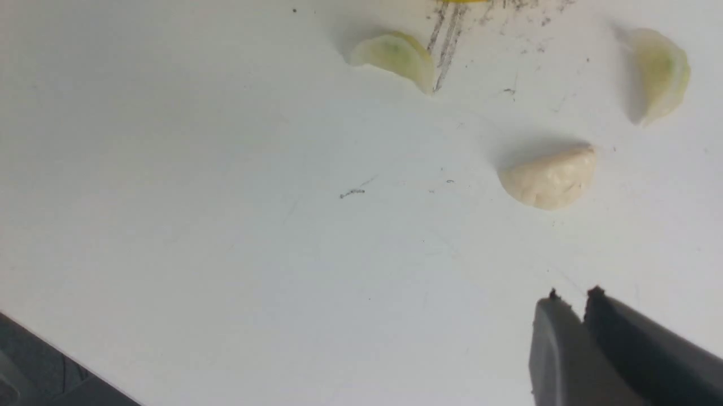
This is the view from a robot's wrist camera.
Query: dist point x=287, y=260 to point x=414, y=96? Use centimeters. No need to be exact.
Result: 14 cm
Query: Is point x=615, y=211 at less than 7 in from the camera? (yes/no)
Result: no
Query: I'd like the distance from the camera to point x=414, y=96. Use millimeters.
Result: 341 mm
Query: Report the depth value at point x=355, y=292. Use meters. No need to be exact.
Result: 0.32 m
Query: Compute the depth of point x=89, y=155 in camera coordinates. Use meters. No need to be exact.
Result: 0.36 m
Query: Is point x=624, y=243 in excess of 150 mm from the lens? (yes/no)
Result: yes
